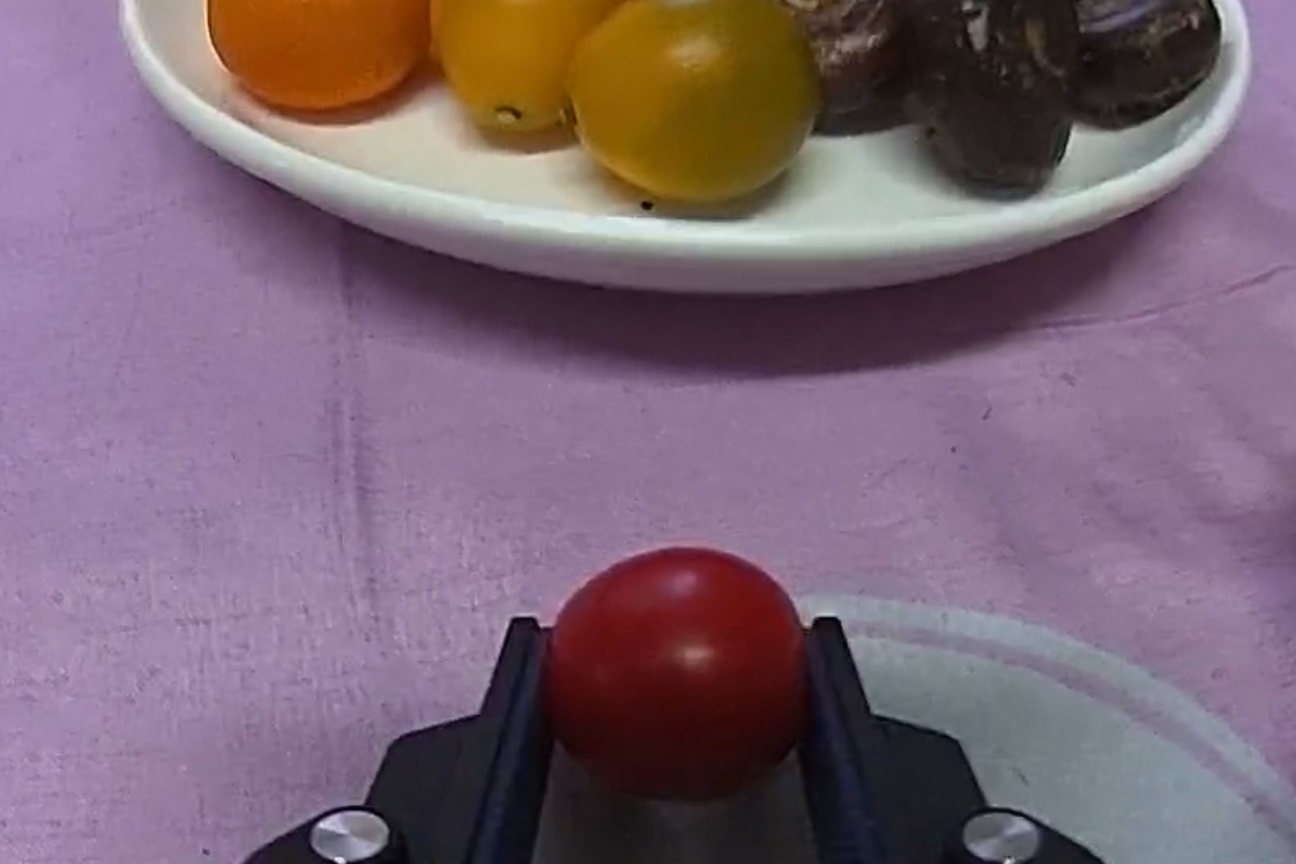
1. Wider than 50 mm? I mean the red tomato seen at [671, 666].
No.
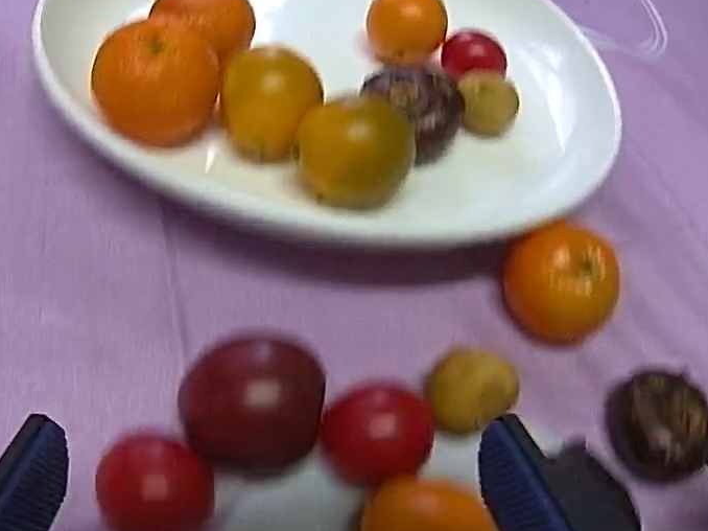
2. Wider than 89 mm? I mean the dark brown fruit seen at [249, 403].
No.
